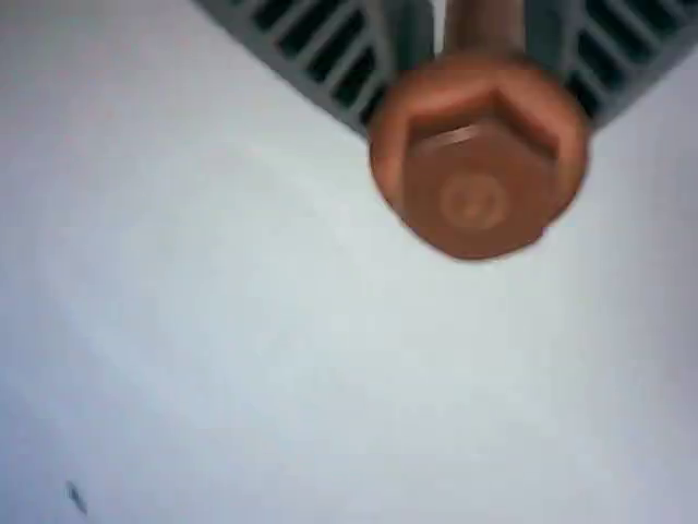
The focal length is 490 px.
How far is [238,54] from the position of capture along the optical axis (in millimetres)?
219

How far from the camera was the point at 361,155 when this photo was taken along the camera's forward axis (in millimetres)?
224

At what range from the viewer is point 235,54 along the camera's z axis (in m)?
0.219
